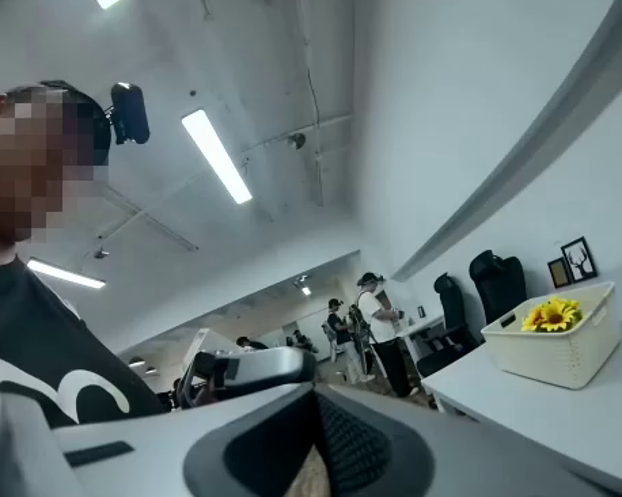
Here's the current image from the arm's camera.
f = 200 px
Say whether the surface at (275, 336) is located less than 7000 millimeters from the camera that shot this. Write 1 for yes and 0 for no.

1

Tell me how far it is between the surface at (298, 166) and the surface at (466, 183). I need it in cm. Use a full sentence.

distance from the surface at (298, 166) to the surface at (466, 183) is roughly 204.5 centimeters

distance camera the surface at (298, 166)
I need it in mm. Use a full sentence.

The surface at (298, 166) has a depth from the camera of 2662 millimeters.

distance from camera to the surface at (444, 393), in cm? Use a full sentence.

The surface at (444, 393) sits 48.2 centimeters from the camera.

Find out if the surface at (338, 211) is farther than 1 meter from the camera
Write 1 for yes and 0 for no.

1

